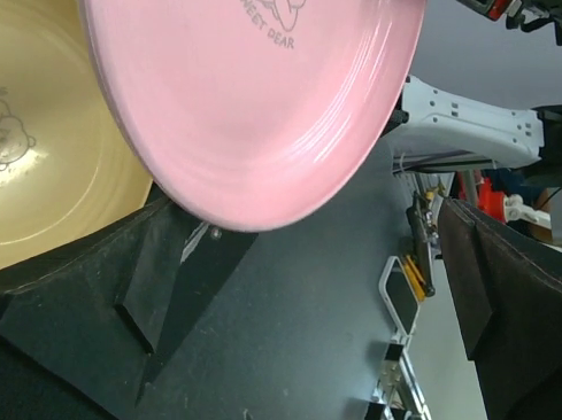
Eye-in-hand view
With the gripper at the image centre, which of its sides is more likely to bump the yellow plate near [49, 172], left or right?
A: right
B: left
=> B
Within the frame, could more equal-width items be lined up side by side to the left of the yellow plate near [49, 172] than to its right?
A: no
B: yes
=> A
